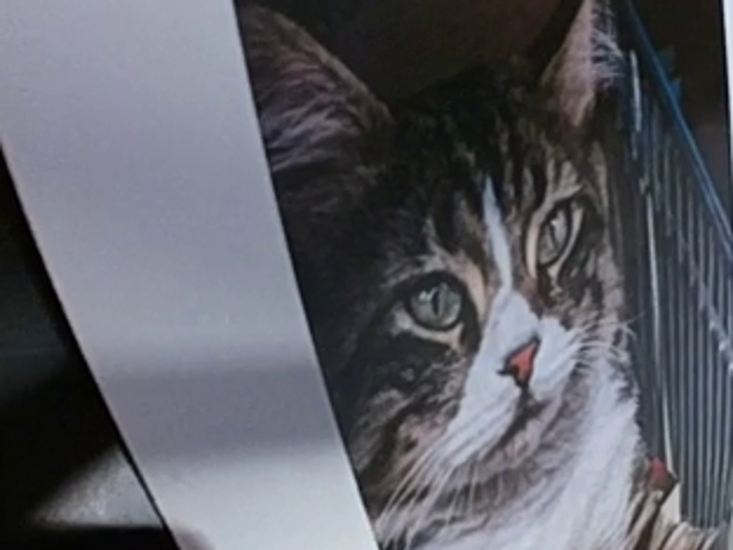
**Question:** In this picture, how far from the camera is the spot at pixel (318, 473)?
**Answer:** About 4.6 inches.

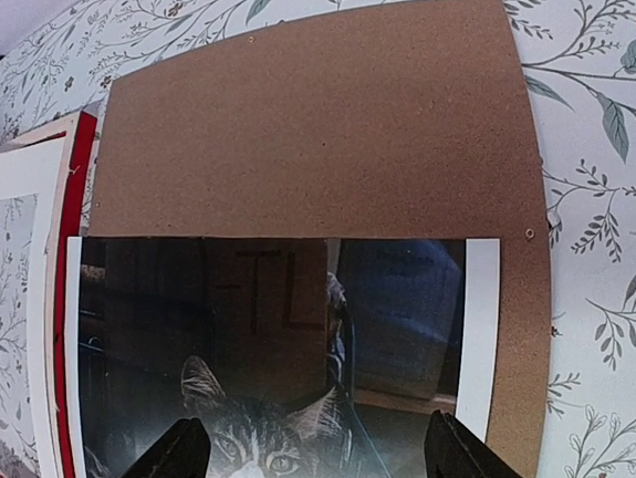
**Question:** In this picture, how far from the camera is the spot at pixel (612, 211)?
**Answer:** About 5.9 inches.

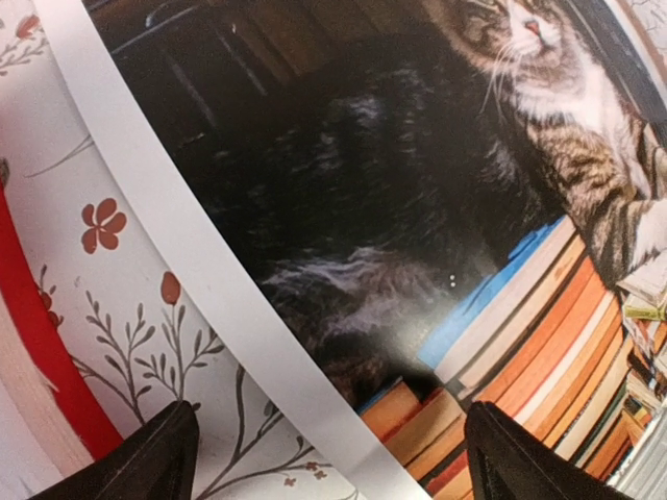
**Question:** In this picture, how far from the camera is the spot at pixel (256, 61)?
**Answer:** About 3.8 inches.

